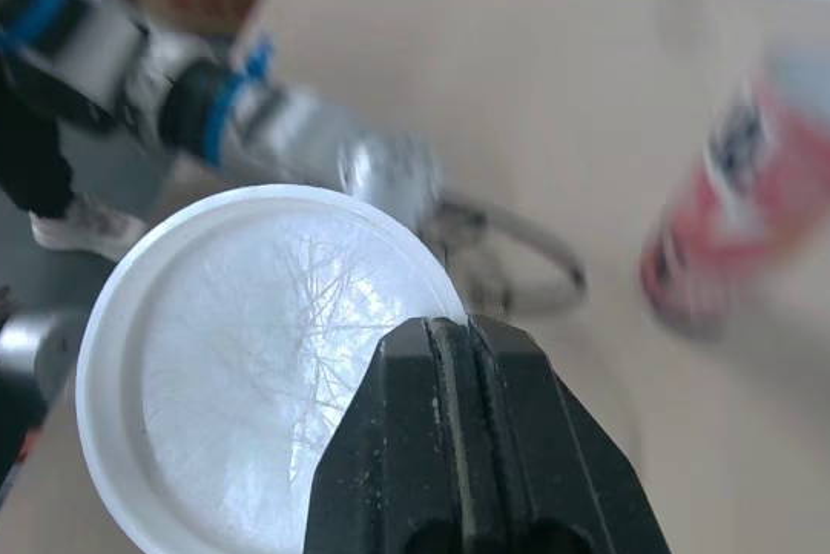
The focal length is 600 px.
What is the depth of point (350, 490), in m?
0.061
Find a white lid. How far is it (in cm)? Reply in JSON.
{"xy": [233, 330], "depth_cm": 11.3}
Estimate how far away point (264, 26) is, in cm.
48.1
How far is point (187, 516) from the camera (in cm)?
10.2
